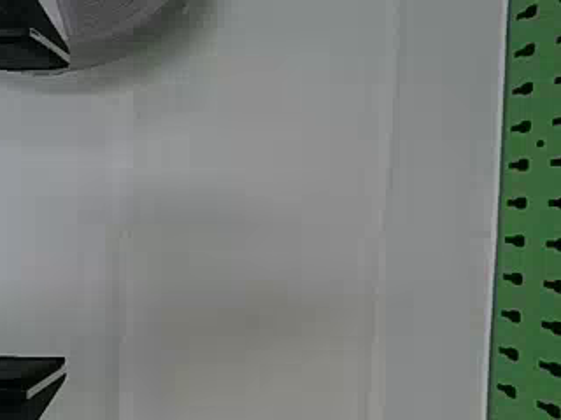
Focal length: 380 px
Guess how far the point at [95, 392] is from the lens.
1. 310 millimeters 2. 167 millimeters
1. 310 millimeters

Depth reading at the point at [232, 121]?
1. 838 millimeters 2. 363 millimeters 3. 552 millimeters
2. 363 millimeters

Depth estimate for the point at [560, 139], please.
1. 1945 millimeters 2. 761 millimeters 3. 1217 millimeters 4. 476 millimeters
4. 476 millimeters

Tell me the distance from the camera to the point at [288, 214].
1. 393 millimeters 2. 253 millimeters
1. 393 millimeters

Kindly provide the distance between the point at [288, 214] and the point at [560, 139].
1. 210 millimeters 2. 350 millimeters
2. 350 millimeters

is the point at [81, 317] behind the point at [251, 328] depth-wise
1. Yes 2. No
2. No

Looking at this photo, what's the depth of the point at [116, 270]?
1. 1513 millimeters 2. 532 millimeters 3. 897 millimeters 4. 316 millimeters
4. 316 millimeters

